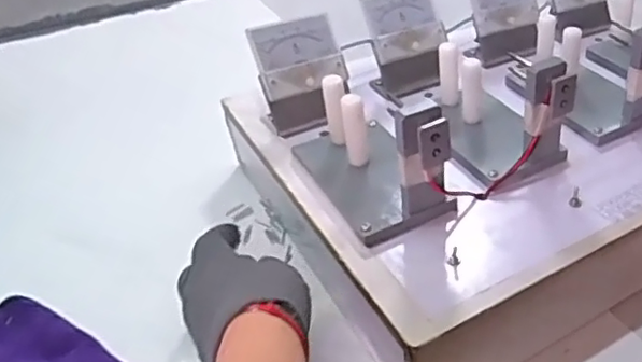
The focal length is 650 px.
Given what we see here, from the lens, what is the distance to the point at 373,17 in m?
0.547

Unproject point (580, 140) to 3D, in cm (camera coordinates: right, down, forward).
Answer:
(19.7, -3.1, 46.4)

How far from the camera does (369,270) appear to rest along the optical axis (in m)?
0.394

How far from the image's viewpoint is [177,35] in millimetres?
915

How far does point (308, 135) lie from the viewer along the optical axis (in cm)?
52.5

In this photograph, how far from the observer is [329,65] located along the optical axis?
520mm

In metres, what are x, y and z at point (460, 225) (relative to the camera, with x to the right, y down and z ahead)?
(0.092, 0.029, 0.414)

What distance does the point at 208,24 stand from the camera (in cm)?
93.3

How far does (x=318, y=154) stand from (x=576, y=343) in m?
0.228

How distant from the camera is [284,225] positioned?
54.7 cm

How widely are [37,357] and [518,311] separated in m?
0.303

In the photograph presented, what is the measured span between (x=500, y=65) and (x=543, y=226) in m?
0.221

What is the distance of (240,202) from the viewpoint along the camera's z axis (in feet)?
1.928

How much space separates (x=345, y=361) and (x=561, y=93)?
0.224 m

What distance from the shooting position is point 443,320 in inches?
13.88

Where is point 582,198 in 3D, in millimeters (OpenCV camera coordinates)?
(177, 12, 413)
